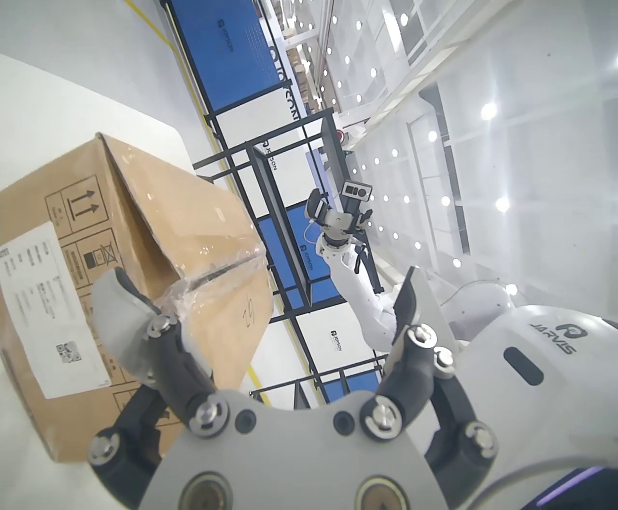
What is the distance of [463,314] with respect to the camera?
512mm

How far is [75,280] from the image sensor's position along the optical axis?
161 mm

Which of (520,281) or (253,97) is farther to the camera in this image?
(520,281)

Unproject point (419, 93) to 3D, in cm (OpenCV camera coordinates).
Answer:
(237.1, -315.0, 421.8)

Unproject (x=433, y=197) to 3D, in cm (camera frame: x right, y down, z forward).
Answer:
(284.8, -126.9, 466.8)

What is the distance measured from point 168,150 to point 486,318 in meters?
0.819

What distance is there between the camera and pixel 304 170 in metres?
2.820

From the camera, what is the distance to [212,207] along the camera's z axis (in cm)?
28.4

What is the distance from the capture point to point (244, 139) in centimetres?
282.7

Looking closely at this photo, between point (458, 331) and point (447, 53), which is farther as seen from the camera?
point (447, 53)

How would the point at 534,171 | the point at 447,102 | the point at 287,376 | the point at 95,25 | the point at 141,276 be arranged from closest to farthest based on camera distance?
the point at 141,276 < the point at 95,25 < the point at 287,376 < the point at 534,171 < the point at 447,102

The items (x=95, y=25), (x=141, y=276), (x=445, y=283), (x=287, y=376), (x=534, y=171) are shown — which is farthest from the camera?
(x=445, y=283)

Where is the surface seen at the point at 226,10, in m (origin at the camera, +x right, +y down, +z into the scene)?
(-0.764, -2.765, 2.375)

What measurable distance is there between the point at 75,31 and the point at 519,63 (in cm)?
496.6

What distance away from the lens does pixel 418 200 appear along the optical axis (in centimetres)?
489.7

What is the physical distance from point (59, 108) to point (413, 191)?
5.600 meters

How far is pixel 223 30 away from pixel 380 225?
4951 millimetres

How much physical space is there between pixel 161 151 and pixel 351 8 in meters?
5.532

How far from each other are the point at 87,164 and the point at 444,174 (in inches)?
212.87

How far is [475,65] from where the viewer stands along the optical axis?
335.2 centimetres

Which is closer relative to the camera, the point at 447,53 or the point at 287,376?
the point at 287,376

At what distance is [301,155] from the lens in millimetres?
2771

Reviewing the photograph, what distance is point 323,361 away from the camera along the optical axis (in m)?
3.388
